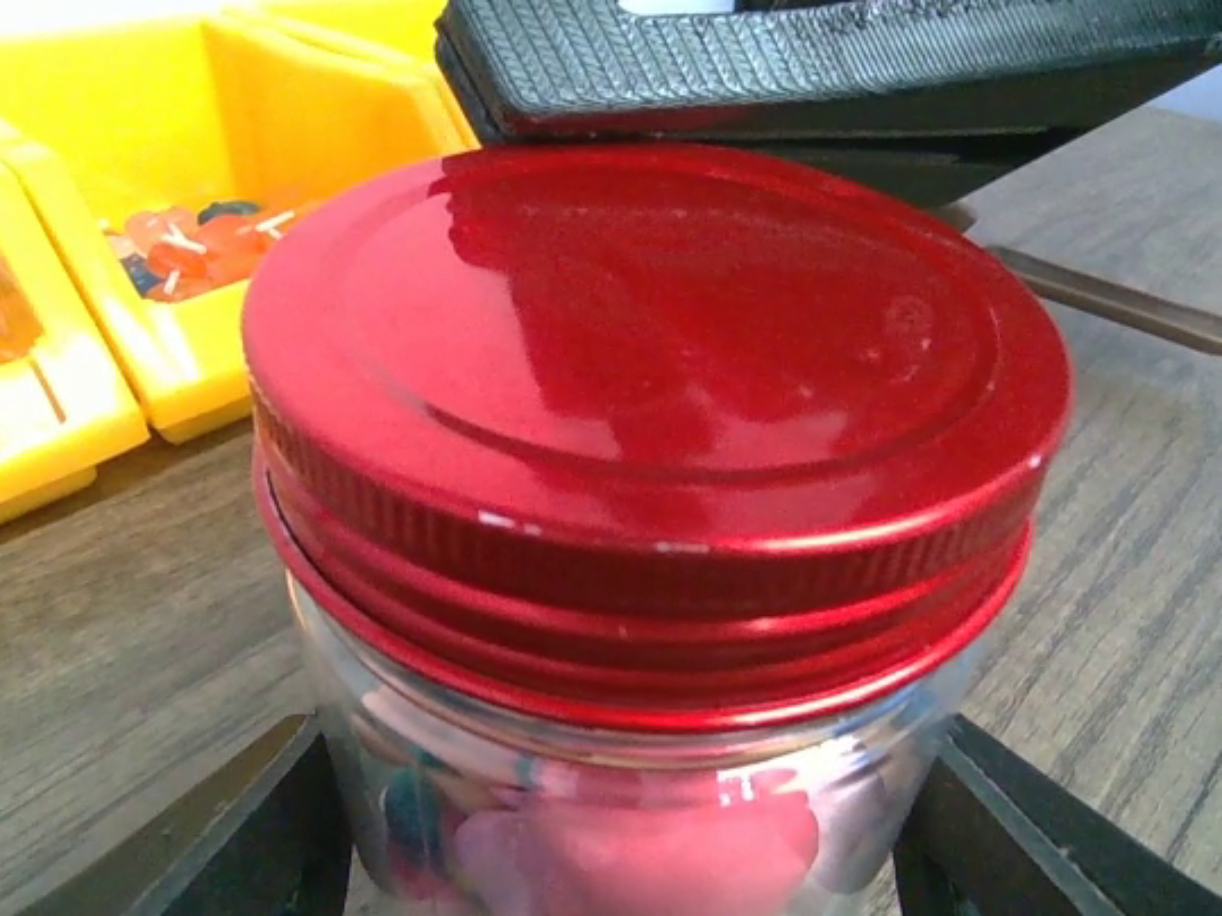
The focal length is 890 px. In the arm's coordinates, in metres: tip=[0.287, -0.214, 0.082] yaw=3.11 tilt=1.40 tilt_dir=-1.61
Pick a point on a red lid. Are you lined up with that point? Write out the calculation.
Red lid: at (663, 436)
Going straight down, the gripper lands at: (620, 766)
Gap right in the image ≈ -0.001 m
Gap up in the image ≈ -0.014 m (as if seen from straight overhead; perspective puts the point's pixel above the landing spot)
Image right, in the arm's axes = (cos(yaw), sin(yaw)) = (cos(3.11), sin(3.11)) = (-1.000, 0.032)
Image up, in the arm's axes = (-sin(yaw), cos(yaw)) = (-0.032, -1.000)
Move = gap right · image right + gap up · image up = -0.001 · (-1.000, 0.032) + (-0.014) · (-0.032, -1.000) = (0.001, 0.014) m
Goal = tip + move = (0.287, -0.214) + (0.001, 0.014) = (0.288, -0.200) m
Length of the move = √(0.001² + 0.014²) = 0.014 m
Lined up (within 0.02 m)? 0.014 < 0.02, so yes
